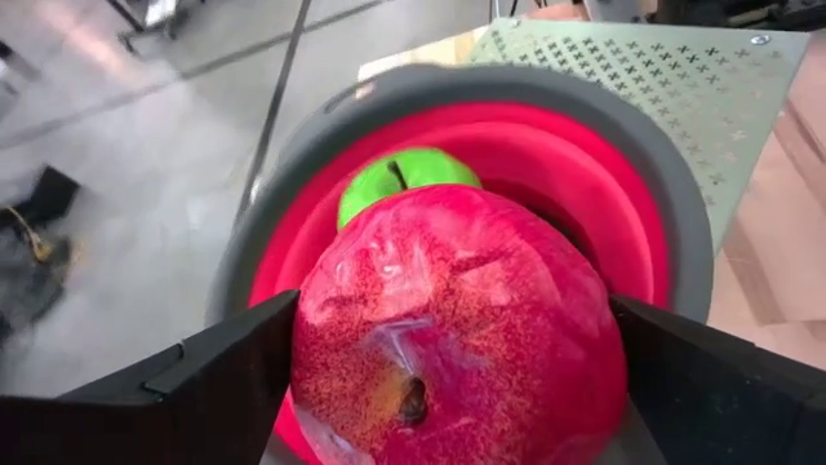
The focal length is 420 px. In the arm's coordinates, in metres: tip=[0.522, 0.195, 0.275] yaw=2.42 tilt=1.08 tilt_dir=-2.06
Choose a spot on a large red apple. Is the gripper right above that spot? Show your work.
Large red apple: pixel (460, 328)
Going straight down, the gripper lands at: (455, 309)
Offset right in the image ≈ 0.010 m
Offset up in the image ≈ -0.020 m
Image right, in the arm's axes = (cos(yaw), sin(yaw)) = (cos(2.42), sin(2.42)) = (-0.751, 0.661)
Image up, in the arm's axes = (-sin(yaw), cos(yaw)) = (-0.661, -0.751)
Move = offset right · image right + offset up · image up = 0.010 · (-0.751, 0.661) + (-0.020) · (-0.661, -0.751) = (0.006, 0.022) m
New position = tip + move = (0.522, 0.195) + (0.006, 0.022) = (0.528, 0.217) m
Length of the move = √(0.006² + 0.022²) = 0.023 m
Lined up (within 0.02 m)? 0.023 ≥ 0.02, so no
